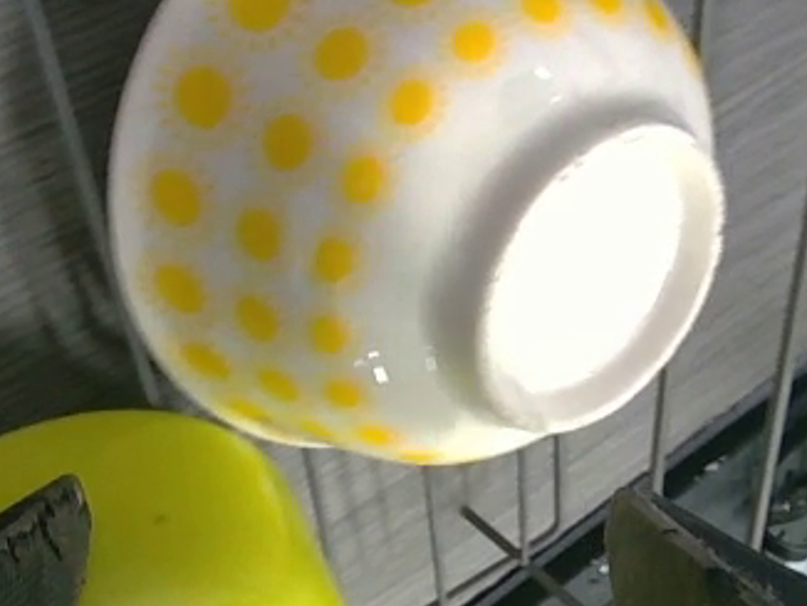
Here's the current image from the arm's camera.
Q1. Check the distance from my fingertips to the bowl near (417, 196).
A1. 4.6 cm.

